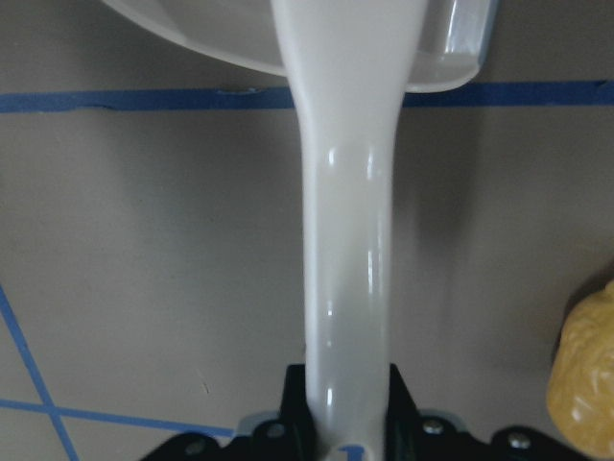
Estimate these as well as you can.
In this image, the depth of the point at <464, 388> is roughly 26.4 cm.
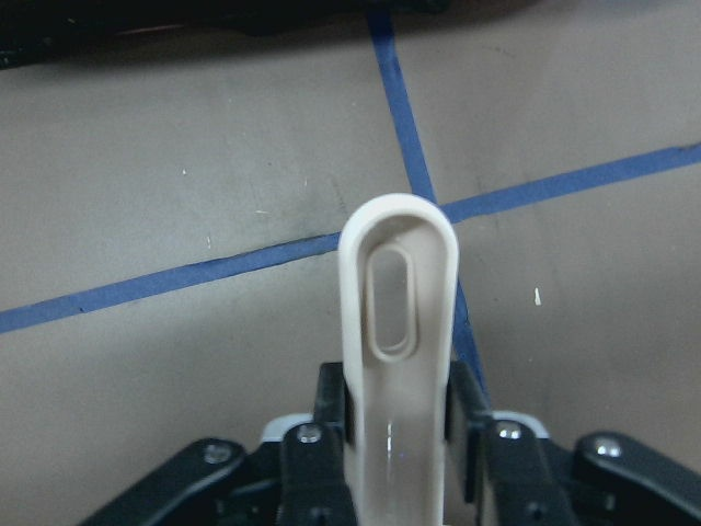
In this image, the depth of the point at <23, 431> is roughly 23.9 cm.
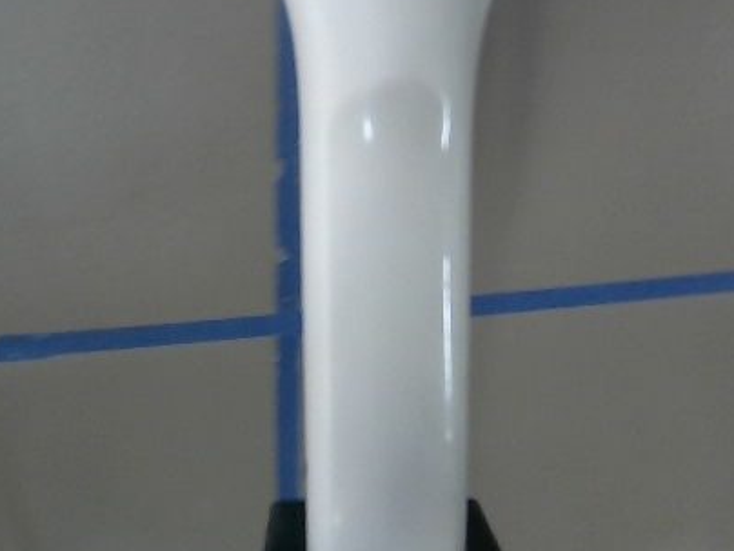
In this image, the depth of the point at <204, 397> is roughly 33.1 cm.
